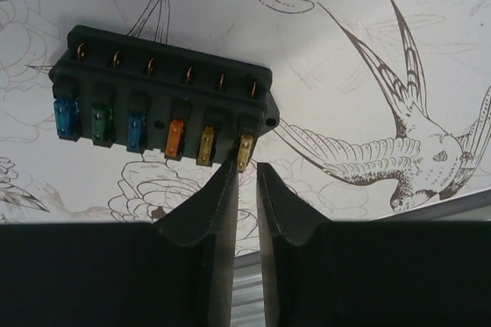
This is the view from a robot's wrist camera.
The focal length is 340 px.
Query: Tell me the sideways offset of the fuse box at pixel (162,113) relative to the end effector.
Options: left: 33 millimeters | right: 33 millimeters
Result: left: 33 millimeters
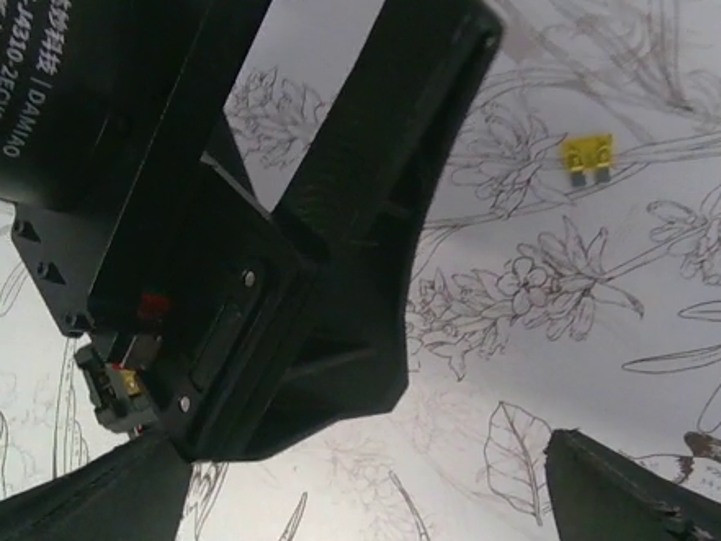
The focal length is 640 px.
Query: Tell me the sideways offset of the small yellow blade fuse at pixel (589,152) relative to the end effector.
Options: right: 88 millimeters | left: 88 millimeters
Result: right: 88 millimeters
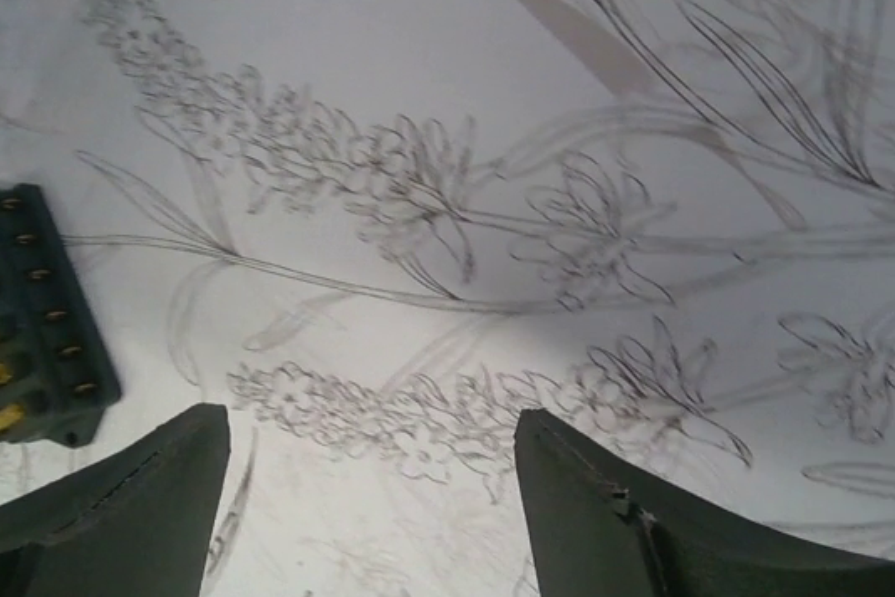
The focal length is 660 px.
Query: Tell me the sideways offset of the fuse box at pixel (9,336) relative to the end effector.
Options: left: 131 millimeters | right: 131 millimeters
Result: left: 131 millimeters
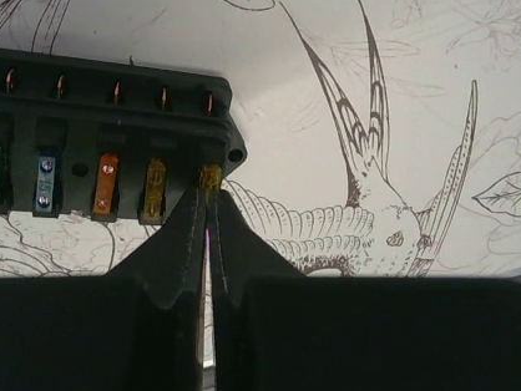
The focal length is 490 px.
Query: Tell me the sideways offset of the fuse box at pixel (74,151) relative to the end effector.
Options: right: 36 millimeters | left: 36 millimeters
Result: left: 36 millimeters
